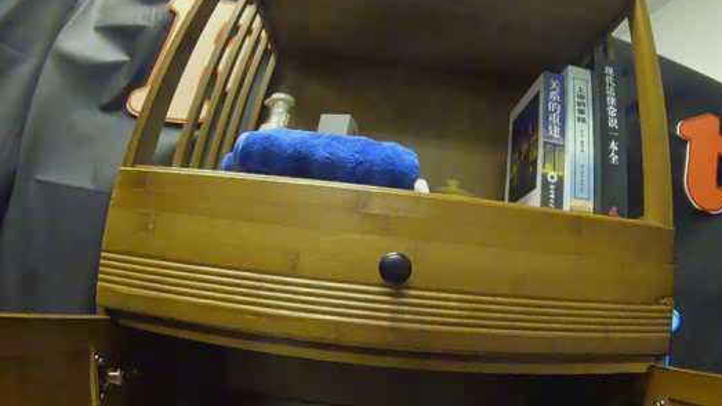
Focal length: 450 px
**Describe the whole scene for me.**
A brown wooden cabinet is seen from a low angle, with a closed drawer that has a round black knob and open doors below it. The shelf above the drawer holds a rolled or folded blue towel, a few partly hidden items and some upright books on the right. Dark fabric hangs behind the cabinet, with parts of red-orange shapes showing on it.

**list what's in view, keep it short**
Wooden cabinet, drawer with knob, blue towel, books, dark fabric, red-orange shapes

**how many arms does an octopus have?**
An octopus has eight arms.

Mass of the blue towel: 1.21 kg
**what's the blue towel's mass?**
1.21 kg

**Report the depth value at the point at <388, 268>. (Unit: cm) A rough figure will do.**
33 centimetres

